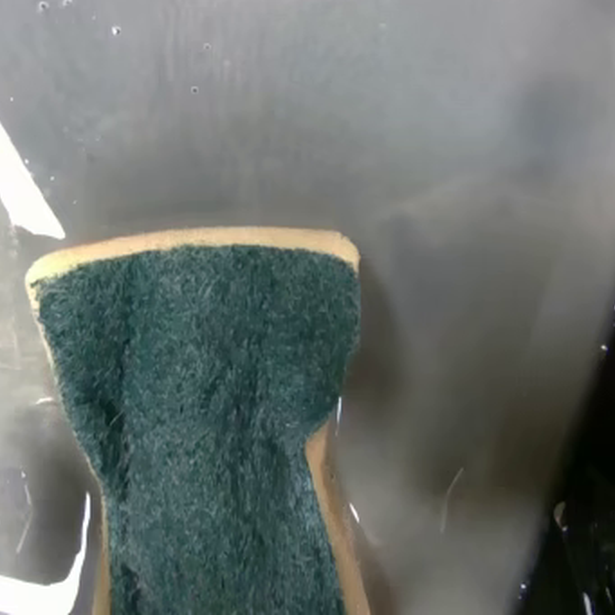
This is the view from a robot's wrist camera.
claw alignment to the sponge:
Left: 1 cm; up: 3 cm
